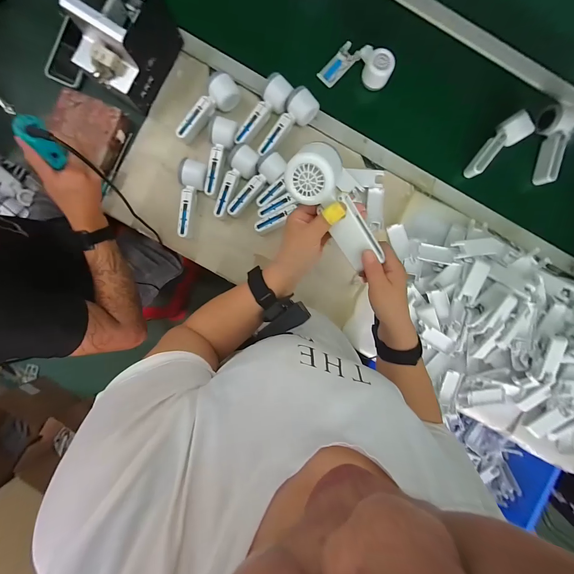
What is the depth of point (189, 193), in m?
0.599
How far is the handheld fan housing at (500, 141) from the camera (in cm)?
63.1
